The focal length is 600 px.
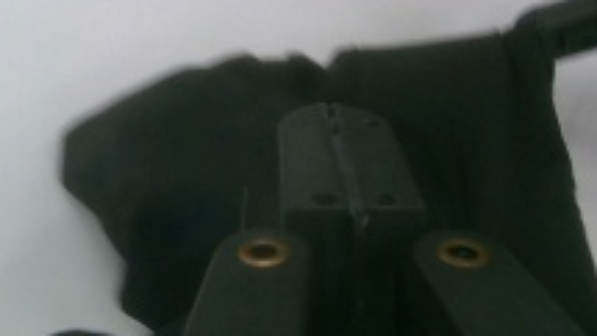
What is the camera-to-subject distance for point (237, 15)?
0.35m

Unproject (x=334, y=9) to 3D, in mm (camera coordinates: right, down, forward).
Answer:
(23, -100, 375)

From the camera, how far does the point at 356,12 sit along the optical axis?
0.38 metres

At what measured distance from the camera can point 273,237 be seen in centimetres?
7.6

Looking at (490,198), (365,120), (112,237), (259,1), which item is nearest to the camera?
(365,120)

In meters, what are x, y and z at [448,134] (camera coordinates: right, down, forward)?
(0.065, -0.015, 0.266)

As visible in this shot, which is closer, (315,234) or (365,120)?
(315,234)

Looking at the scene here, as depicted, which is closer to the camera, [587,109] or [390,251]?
[390,251]

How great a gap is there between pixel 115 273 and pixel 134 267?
19 millimetres

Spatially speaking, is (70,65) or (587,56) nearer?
(70,65)

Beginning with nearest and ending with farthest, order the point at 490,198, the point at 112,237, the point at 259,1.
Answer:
the point at 112,237 < the point at 490,198 < the point at 259,1

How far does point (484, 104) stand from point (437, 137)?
0.03 meters

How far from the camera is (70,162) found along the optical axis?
0.24 m

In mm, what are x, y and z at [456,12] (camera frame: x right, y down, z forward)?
(106, -105, 404)

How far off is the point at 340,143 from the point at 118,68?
0.22 meters

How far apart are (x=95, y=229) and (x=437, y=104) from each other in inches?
6.12

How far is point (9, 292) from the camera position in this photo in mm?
208

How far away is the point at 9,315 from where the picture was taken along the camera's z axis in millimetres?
204

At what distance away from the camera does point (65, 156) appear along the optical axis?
24.4cm

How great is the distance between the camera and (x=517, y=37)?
0.959ft

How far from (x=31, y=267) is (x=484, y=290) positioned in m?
0.19

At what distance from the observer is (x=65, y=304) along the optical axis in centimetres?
21.1

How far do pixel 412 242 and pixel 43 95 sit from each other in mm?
235
